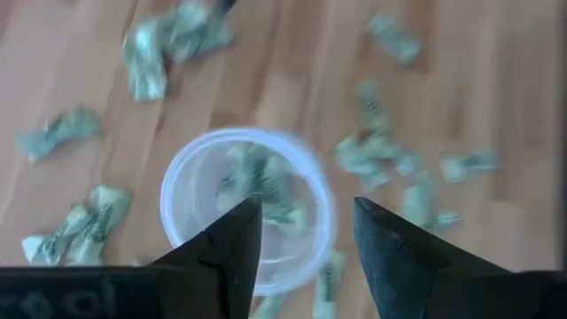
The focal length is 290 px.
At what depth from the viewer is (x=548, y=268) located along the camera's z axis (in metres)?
0.317

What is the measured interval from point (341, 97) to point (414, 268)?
0.252m

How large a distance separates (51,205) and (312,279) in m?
0.230

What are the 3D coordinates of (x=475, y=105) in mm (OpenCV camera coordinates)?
(221, -66, 332)

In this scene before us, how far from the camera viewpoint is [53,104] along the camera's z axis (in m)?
0.243

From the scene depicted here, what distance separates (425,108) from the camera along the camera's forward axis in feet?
1.042

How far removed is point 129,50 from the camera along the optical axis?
263 millimetres

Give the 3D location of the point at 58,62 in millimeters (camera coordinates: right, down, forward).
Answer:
(-199, -87, 249)

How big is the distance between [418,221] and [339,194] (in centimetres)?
8.7

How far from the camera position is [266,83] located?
28.5 cm

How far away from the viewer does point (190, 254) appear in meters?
0.063

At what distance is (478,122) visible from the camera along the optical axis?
32.9 centimetres

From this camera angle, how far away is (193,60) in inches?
10.77

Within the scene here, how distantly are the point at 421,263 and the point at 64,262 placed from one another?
0.270 meters

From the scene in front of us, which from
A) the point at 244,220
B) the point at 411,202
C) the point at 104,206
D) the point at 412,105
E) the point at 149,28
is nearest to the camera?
the point at 244,220

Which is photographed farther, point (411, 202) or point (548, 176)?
point (548, 176)

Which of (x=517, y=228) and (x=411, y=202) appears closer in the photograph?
(x=411, y=202)

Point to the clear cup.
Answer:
[190,168]
